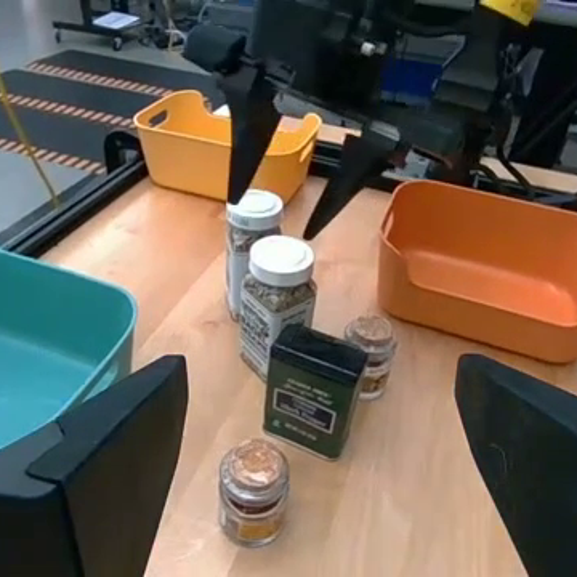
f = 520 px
(1) How wide should I open the fingers to get around the small jar at (255, 467)?
Solution: 37 millimeters
(2) How wide should I open the fingers to get around the white cap at (281, 254)?
Solution: 44 millimeters
(3) Need depth of the white cap at (281, 254) from the camera.
Solution: 373 millimeters
(4) Could you estimate how far the orange tray at (508, 271) is from the camera?
Solution: 532 millimeters
(5) What's the distance from my viewpoint to the small jar at (255, 467)?
Solution: 283 millimeters
